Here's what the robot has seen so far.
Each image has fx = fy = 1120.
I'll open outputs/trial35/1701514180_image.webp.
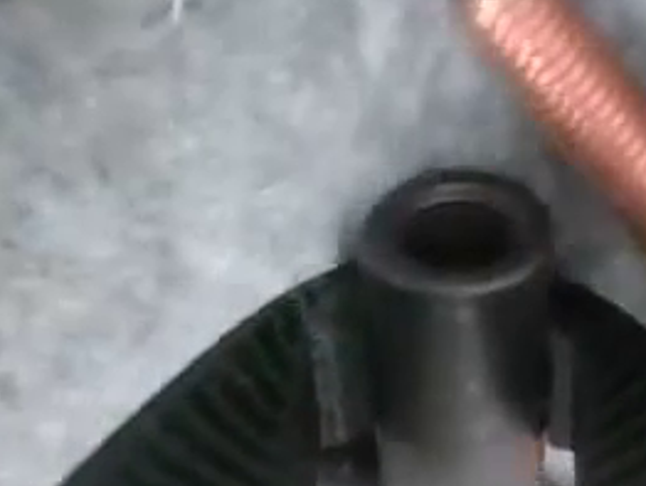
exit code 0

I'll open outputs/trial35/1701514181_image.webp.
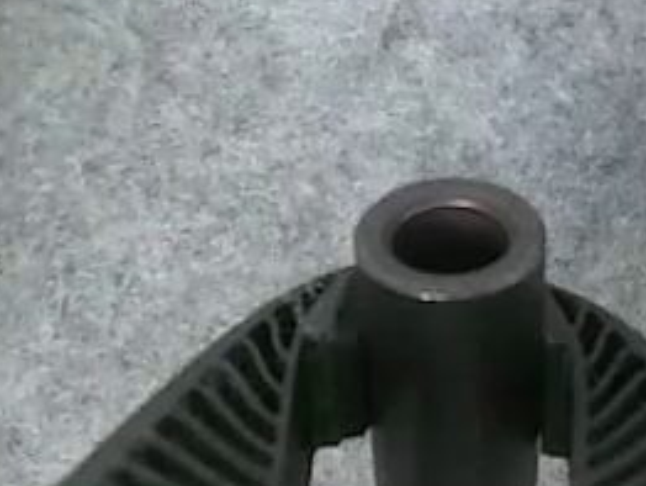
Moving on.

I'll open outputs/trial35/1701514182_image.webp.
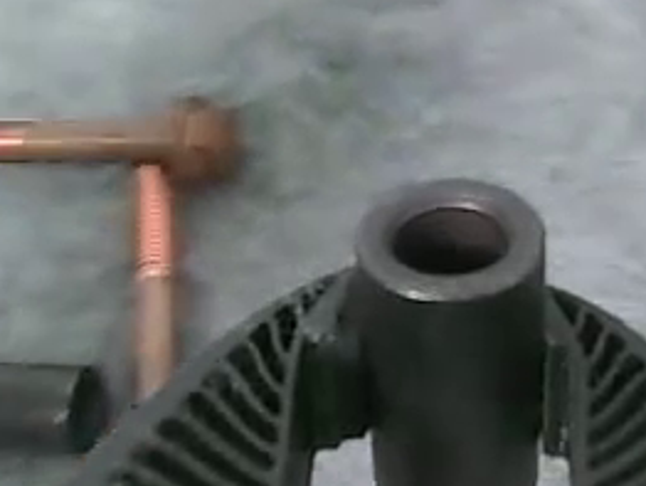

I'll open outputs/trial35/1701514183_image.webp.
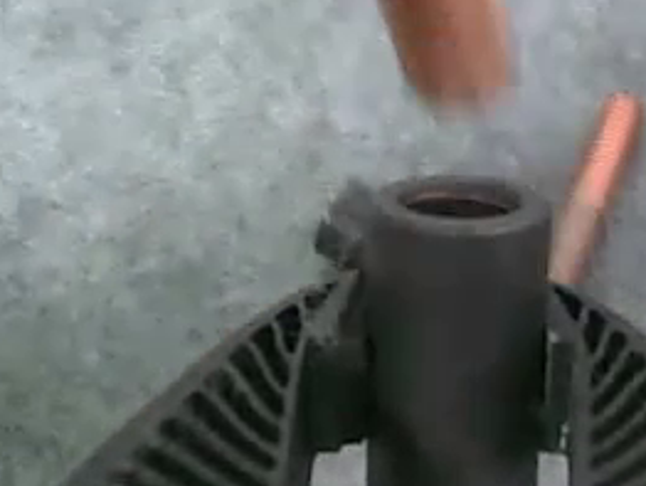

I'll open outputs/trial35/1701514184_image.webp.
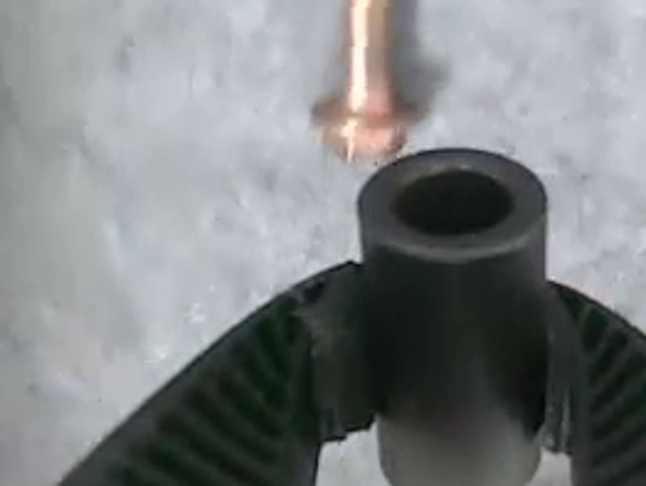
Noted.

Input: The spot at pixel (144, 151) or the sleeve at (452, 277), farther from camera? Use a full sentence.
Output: In terms of distance to the camera, between the spot at pixel (144, 151) and the sleeve at (452, 277) the larger belongs to the spot at pixel (144, 151).
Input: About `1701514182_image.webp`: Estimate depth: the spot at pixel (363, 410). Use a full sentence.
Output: The range from the camera to the spot at pixel (363, 410) is 124 mm.
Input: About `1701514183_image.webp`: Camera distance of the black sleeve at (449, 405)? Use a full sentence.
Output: The camera's distance to the black sleeve at (449, 405) comes out to 122 mm.
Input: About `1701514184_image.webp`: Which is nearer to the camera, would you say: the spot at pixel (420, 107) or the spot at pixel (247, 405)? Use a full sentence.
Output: In the comparison between the spot at pixel (420, 107) and the spot at pixel (247, 405), the closer to the camera is the spot at pixel (247, 405).
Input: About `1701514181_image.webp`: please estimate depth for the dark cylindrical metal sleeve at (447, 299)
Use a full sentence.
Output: The estimated depth of the dark cylindrical metal sleeve at (447, 299) from the camera is 109 mm.
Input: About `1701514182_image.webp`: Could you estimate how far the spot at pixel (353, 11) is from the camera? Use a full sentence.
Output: The camera's distance to the spot at pixel (353, 11) comes out to 276 mm.
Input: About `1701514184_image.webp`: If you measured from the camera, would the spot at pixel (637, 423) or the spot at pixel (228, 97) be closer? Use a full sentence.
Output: Of the spot at pixel (637, 423) and the spot at pixel (228, 97), the lower depth value goes to the spot at pixel (637, 423).
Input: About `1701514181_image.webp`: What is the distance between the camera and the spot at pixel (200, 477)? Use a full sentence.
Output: The estimated depth of the spot at pixel (200, 477) from the camera is 100 mm.
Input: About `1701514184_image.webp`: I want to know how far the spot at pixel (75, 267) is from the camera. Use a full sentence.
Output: The spot at pixel (75, 267) appears at a camera distance of 256 mm.
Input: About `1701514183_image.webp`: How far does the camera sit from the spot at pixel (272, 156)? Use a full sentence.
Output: The camera's distance to the spot at pixel (272, 156) comes out to 266 mm.
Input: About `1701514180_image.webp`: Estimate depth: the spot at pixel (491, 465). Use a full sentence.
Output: The estimated depth of the spot at pixel (491, 465) from the camera is 114 mm.
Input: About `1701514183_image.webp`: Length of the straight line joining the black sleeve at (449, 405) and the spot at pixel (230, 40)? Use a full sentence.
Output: The Euclidean distance from the black sleeve at (449, 405) to the spot at pixel (230, 40) measures 174 mm.
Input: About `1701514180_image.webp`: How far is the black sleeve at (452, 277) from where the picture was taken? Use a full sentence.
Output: The scene depth at the black sleeve at (452, 277) is 102 mm.
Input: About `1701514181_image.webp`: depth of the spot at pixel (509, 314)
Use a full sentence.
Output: The camera is separated from the spot at pixel (509, 314) by 111 mm.
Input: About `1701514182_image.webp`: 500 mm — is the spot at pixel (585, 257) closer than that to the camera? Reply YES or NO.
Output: YES
